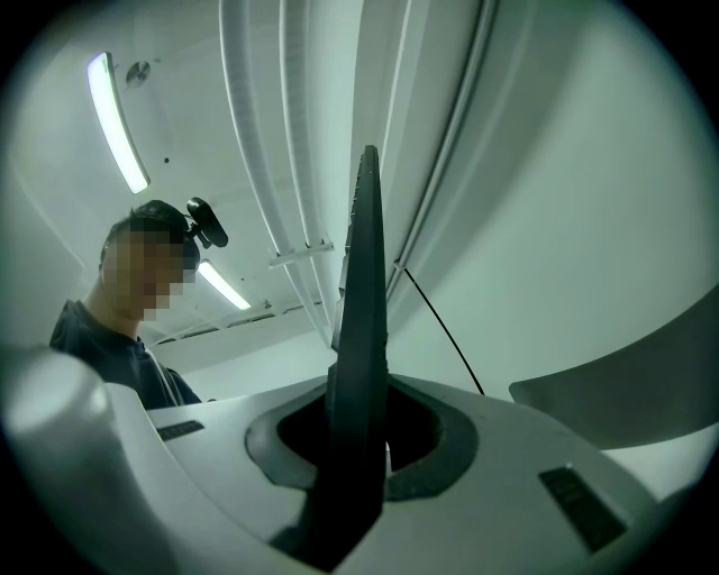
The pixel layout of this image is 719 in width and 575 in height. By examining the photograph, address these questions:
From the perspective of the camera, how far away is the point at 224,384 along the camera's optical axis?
1834mm

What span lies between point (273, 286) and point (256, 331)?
786 millimetres

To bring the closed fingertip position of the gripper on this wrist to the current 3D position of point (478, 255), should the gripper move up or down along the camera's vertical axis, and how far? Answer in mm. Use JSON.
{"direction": "up", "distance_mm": 173}

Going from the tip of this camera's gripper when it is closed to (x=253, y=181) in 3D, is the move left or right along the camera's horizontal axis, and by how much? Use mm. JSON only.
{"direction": "left", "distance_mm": 433}

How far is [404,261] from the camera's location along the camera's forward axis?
1051 mm

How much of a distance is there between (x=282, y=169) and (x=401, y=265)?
5.028 ft

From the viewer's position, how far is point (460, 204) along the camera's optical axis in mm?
578

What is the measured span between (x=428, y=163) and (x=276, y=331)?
9.123ft

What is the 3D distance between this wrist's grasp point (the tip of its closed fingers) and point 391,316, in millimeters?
1461

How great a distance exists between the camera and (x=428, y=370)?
1.061m

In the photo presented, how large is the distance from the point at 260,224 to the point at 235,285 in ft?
3.500

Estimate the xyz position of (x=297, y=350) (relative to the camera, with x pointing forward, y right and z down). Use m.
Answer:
(2.351, -0.926, 0.948)

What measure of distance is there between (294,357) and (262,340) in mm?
605

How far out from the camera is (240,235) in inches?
67.78

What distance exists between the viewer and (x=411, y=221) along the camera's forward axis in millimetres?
853

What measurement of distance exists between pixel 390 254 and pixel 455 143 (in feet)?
2.217

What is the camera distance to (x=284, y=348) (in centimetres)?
234.4

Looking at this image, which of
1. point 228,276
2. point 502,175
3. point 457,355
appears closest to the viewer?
point 502,175

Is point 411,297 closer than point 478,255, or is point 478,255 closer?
point 478,255

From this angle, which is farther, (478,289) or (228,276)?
(228,276)

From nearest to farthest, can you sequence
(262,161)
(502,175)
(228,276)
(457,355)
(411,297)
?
(502,175), (262,161), (457,355), (411,297), (228,276)

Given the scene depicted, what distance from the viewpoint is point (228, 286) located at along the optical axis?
192.2 cm

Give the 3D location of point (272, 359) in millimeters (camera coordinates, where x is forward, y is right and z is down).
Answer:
(2206, -1266, 1060)

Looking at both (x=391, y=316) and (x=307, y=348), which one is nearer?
(x=391, y=316)

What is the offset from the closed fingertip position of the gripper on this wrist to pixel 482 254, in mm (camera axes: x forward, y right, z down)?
(439, 461, -174)

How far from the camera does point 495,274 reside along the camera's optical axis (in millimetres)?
510

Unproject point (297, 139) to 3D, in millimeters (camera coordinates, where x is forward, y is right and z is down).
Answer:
(527, -248, -584)
